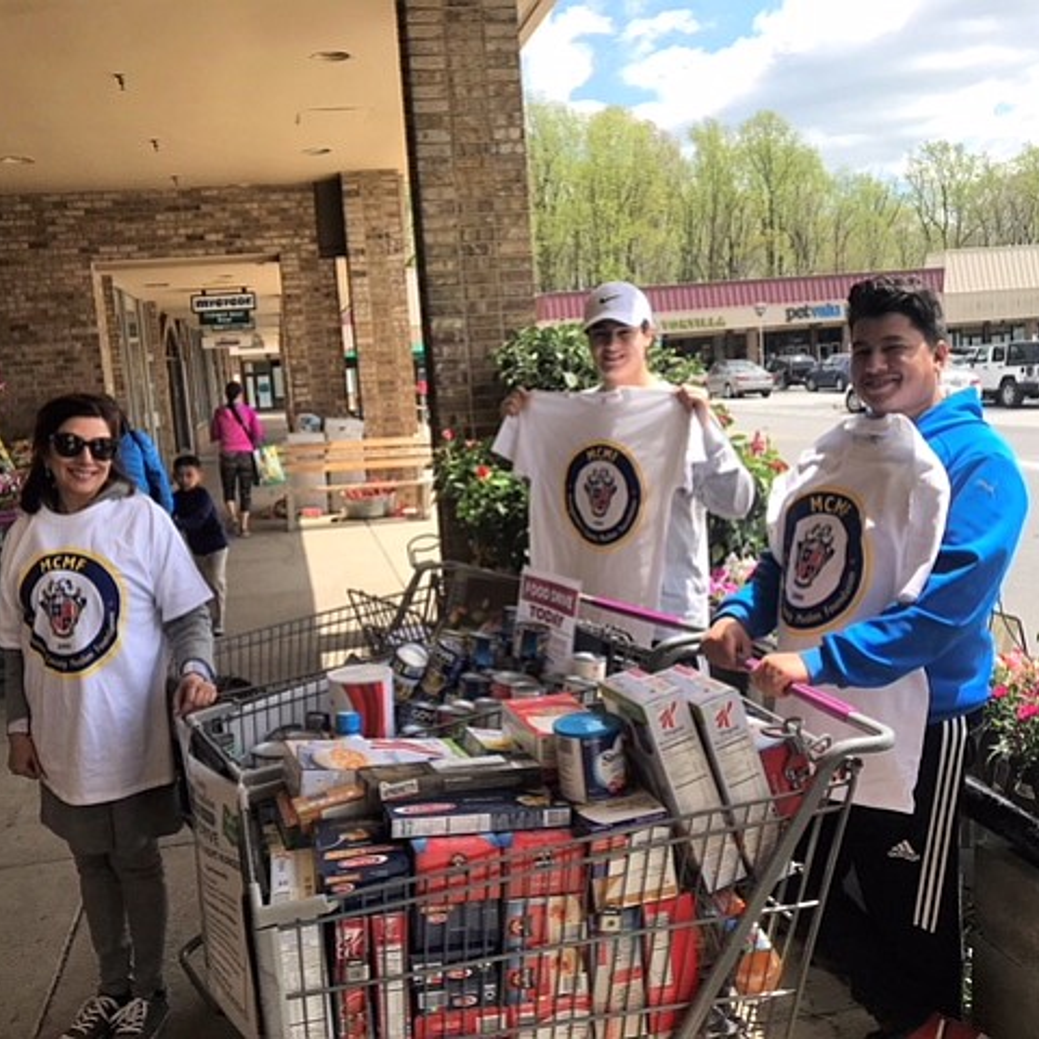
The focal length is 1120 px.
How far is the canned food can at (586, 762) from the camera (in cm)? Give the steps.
Edge pixels: (587, 708), (587, 803)
Actual size ~ 15.5 cm
Apparent size = 803 - 708 = 95 px
Depth = focal length * actual size / apparent size = 1120 * 15.5 / 95 = 182.7 cm
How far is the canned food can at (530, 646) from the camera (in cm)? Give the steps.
Edge pixels: (532, 620), (532, 665)
Actual size ~ 10.3 cm
Apparent size = 665 - 620 = 45 px
Depth = focal length * actual size / apparent size = 1120 * 10.3 / 45 = 256.4 cm
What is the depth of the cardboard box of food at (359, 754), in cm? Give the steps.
Edge pixels: (283, 761), (463, 753)
Actual size ~ 30.5 cm
Apparent size = sqrt((463 - 283)**2 + (761 - 753)**2) = 180 px
Depth = focal length * actual size / apparent size = 1120 * 30.5 / 180 = 189.8 cm
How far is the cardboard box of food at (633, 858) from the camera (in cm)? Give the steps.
Edge pixels: (617, 797), (639, 906)
Actual size ~ 17.6 cm
Apparent size = sqrt((639 - 617)**2 + (906 - 797)**2) = 111 px
Depth = focal length * actual size / apparent size = 1120 * 17.6 / 111 = 177.6 cm
